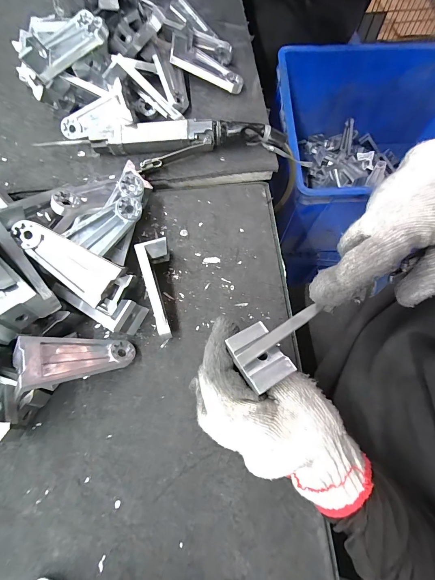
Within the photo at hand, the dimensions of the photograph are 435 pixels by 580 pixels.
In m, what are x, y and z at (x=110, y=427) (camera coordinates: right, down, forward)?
(-0.102, 0.131, 0.268)

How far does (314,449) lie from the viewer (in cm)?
18.9

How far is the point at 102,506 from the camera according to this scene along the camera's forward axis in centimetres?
24.9

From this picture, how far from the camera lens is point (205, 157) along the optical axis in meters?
0.345

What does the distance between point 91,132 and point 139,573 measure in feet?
1.494

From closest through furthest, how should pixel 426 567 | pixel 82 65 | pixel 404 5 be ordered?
1. pixel 426 567
2. pixel 82 65
3. pixel 404 5

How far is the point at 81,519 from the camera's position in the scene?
24.6 cm

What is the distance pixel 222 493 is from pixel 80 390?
0.165m

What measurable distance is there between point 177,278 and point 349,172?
68.9 centimetres

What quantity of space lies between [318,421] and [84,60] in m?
0.448

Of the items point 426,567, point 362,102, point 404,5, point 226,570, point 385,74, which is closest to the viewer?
point 426,567

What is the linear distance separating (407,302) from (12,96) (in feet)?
1.732

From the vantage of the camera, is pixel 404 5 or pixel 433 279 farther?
pixel 404 5

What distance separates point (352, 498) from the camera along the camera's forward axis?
19.2 cm

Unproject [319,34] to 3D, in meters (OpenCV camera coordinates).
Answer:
(0.243, -0.612, 0.674)

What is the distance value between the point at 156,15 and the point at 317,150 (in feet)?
2.024

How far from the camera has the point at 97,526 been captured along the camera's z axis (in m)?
0.244

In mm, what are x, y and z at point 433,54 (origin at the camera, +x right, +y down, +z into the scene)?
(516, -565, 673)

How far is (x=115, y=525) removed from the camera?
9.63 inches

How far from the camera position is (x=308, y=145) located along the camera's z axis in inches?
33.01

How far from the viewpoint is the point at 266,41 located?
2.231 feet

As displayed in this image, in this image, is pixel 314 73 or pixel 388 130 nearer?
pixel 314 73

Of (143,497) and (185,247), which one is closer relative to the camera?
(143,497)
